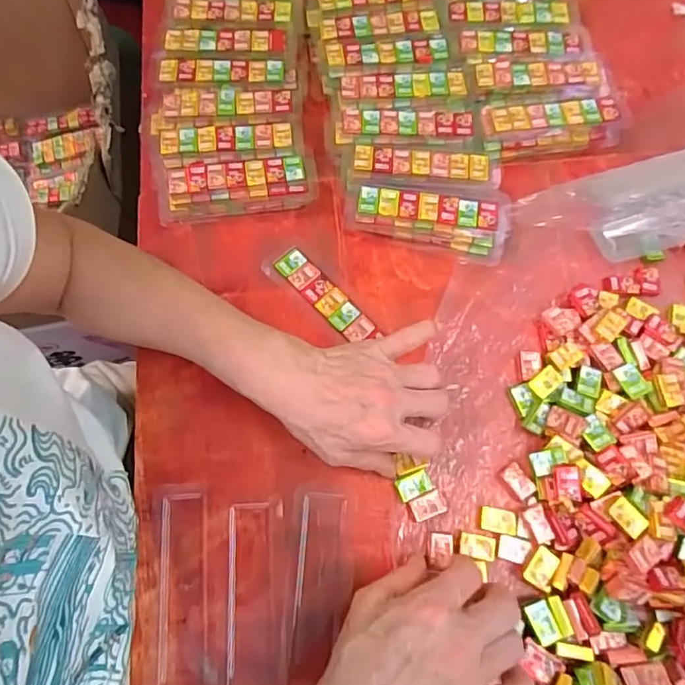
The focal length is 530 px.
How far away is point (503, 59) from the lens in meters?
0.525

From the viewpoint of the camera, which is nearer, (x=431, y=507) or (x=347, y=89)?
(x=431, y=507)

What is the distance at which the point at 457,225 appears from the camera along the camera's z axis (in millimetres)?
462

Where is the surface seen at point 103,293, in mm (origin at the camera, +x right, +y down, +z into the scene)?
(-172, -35, 369)

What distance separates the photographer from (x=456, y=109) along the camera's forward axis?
504 mm

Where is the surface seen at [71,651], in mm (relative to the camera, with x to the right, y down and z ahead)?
(-153, 173, 294)

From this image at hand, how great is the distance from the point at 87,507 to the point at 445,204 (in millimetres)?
359

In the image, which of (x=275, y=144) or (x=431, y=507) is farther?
(x=275, y=144)

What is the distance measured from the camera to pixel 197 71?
1.634 feet

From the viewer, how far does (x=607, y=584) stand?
38.4 cm

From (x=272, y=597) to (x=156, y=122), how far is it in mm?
429

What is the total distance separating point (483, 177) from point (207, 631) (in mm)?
429

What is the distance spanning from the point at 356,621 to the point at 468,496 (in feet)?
0.442

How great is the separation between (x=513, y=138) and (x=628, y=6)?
0.267m

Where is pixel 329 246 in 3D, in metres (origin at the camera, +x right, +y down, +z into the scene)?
(-0.013, -0.089, 0.483)

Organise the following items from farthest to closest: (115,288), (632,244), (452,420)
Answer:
(632,244)
(452,420)
(115,288)

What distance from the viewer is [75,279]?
1.196 ft

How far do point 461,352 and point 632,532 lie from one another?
173 millimetres

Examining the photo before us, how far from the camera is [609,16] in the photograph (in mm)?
597

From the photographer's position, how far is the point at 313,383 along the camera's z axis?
36.7 cm

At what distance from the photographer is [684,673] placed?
36.7cm

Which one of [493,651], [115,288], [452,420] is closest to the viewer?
[493,651]

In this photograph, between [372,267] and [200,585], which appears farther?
[372,267]
